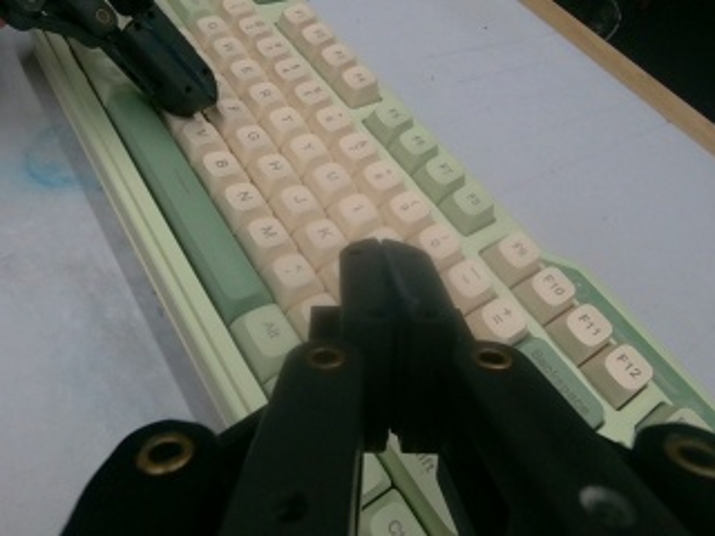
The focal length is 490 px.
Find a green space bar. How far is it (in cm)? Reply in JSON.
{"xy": [237, 293], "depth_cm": 16.2}
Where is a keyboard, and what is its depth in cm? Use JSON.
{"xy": [311, 168], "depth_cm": 20.5}
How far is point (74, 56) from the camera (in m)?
0.222
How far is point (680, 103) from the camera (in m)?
0.429
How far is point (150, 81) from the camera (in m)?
0.188
